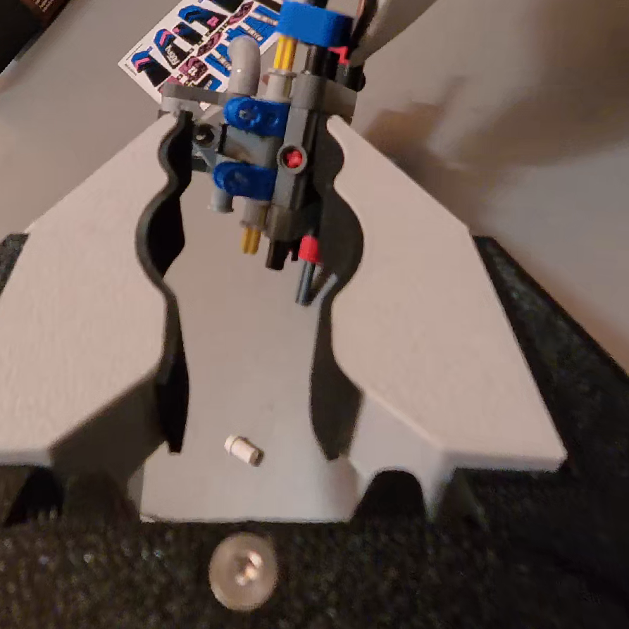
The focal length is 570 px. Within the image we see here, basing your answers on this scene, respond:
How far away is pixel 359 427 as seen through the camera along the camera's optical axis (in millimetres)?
76

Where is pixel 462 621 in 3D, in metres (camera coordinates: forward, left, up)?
(0.056, -0.011, -0.024)

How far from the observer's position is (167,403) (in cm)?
7.6

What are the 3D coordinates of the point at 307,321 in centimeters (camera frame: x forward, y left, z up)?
(19.5, 0.4, 0.0)

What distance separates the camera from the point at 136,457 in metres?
0.077

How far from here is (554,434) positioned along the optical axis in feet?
0.243

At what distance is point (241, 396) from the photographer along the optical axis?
0.639ft

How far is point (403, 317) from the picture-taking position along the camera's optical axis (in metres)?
0.084

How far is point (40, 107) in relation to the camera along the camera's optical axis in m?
0.302

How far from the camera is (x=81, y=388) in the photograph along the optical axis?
2.80 inches

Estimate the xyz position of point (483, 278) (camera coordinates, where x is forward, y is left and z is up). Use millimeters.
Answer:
(91, -25, 7)

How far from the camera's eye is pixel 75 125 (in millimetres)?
283
